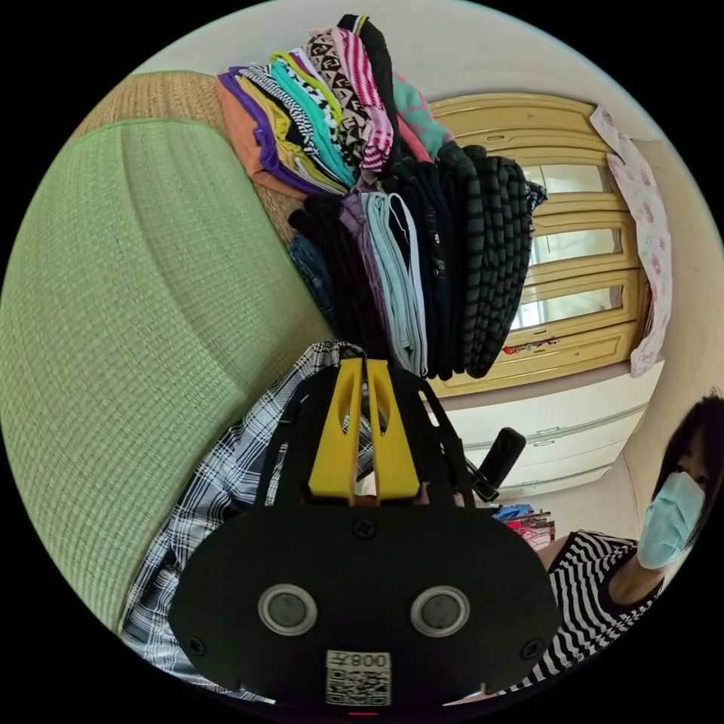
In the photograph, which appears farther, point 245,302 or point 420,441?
point 245,302

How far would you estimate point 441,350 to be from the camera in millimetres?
381

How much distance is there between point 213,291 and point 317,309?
0.18 m

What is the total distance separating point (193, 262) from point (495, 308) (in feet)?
1.36

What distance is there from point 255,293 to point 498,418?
1.83m

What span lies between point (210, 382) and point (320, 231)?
0.845 ft

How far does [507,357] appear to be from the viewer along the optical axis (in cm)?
125.1

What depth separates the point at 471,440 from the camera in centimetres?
172.7

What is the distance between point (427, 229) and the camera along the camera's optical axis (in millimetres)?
254

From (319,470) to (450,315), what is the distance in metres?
0.33

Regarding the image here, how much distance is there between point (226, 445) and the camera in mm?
175

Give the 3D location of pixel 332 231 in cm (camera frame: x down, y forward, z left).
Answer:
(-20.4, 27.1, 4.7)

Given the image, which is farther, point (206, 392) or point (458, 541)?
point (206, 392)

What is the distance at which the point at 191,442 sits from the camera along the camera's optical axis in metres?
0.15

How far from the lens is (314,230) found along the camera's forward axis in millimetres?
277

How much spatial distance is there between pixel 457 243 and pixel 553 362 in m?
1.52

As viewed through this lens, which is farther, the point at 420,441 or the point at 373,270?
the point at 373,270

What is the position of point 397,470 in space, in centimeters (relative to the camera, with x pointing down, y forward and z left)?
(3.5, 6.8, -1.1)

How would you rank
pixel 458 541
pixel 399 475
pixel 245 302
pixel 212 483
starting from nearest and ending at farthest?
1. pixel 458 541
2. pixel 399 475
3. pixel 212 483
4. pixel 245 302

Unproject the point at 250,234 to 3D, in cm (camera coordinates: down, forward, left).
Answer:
(-19.2, 23.9, 16.3)

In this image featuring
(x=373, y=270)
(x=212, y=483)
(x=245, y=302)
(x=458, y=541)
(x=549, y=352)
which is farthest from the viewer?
(x=549, y=352)

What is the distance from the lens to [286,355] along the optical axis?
0.28 m

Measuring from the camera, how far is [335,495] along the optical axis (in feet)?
0.20
